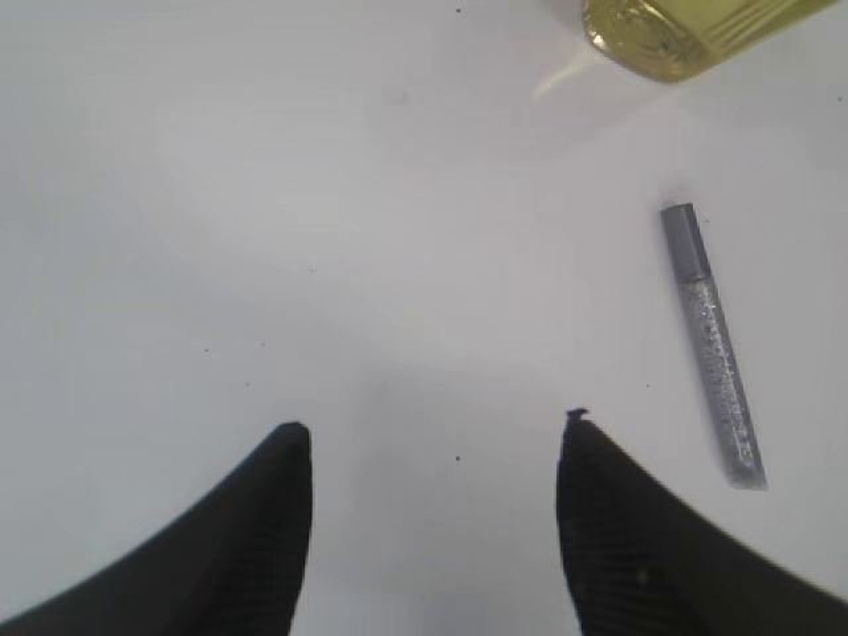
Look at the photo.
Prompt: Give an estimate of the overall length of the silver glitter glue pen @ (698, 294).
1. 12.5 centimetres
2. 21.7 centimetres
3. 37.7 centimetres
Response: 1

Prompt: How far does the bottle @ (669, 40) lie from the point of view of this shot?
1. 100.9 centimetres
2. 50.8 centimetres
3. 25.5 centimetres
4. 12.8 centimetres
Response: 3

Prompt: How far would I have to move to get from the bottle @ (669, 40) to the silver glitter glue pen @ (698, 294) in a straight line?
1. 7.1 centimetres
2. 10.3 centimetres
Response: 2

